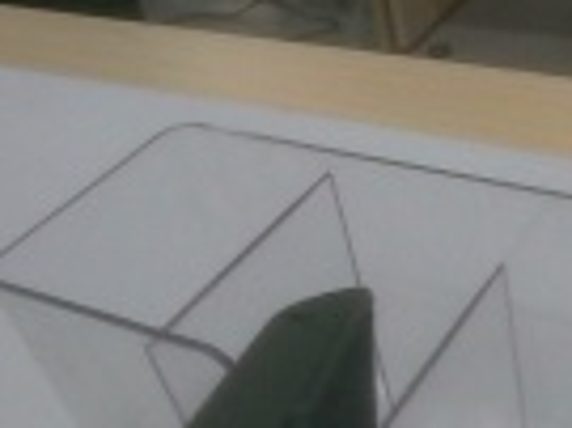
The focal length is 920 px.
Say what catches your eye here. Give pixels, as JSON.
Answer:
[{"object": "organizer", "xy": [442, 341]}]

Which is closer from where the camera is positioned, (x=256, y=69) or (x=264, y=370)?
(x=264, y=370)

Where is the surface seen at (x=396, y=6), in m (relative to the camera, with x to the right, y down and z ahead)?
(0.228, -0.420, 1.911)

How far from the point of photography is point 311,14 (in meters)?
2.195

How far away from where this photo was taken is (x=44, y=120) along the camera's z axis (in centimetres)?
48.8

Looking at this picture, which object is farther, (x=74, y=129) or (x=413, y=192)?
(x=74, y=129)

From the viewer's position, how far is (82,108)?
1.613 ft

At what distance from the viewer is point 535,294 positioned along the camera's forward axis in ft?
0.648

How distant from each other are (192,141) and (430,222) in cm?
6.1

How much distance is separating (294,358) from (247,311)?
0.365 feet

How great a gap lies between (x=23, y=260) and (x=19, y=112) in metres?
0.309

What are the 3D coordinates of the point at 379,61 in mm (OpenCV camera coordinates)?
(52, -83, 515)

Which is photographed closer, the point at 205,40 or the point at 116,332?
the point at 116,332

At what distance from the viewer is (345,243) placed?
0.723ft

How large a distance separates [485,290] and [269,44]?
39.0 cm

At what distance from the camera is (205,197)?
0.777 ft

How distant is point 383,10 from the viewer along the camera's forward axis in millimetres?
1917

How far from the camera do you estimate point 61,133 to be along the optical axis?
47.4 cm
